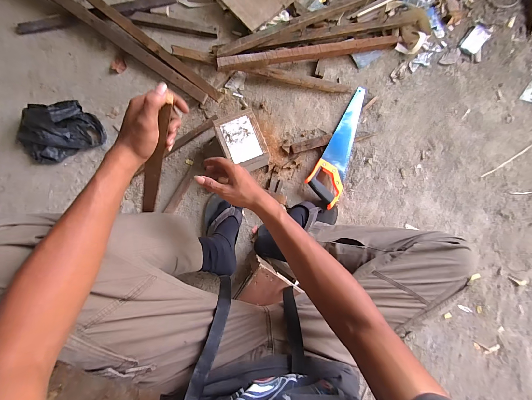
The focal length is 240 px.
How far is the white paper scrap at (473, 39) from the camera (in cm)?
89.0
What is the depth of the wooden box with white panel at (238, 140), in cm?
73.3
